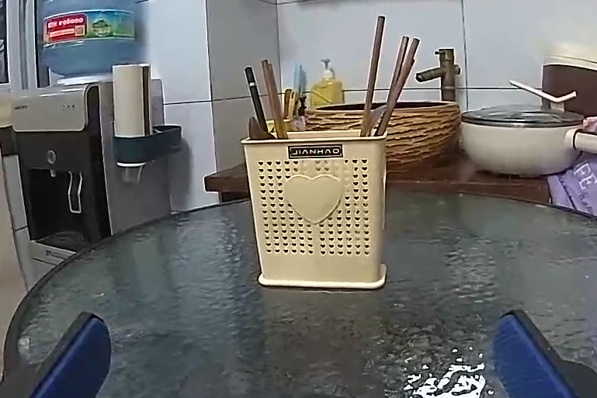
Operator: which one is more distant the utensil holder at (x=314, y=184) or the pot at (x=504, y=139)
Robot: The pot.
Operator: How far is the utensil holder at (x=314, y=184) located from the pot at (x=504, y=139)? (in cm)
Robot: ~58.9 centimetres.
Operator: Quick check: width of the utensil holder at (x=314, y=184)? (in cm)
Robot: ~13.3 centimetres.
